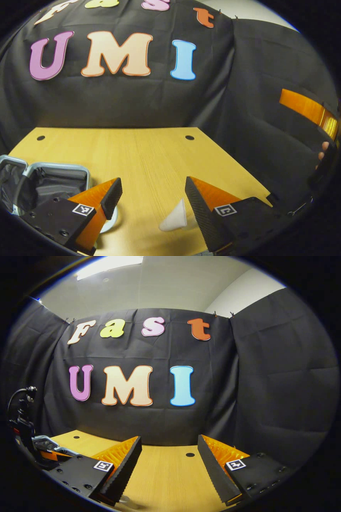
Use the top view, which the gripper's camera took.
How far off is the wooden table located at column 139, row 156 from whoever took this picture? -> That's 46.5 centimeters.
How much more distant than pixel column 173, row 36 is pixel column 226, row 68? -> 20.6 centimeters farther.
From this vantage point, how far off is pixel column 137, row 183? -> 33.7 centimeters from the camera.
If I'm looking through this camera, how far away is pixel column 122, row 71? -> Somewhere near 52.1 centimeters.
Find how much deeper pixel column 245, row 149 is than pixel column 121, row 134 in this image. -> Looks like 18.0 centimeters.
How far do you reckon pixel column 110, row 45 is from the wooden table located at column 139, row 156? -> About 60.0 centimeters apart.
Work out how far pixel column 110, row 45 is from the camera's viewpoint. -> I'd estimate 42.6 centimeters.
